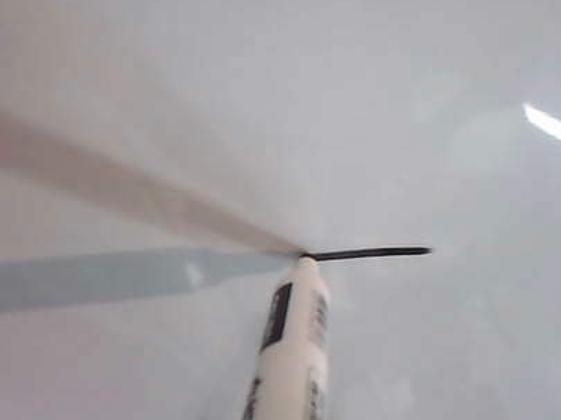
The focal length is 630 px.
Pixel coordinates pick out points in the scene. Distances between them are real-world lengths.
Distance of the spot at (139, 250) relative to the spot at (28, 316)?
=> 0.038 m
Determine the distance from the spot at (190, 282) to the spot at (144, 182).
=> 0.033 m
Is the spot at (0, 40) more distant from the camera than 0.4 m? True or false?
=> False
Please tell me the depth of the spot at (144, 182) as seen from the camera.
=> 0.186 m
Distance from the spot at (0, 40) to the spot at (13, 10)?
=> 0.009 m
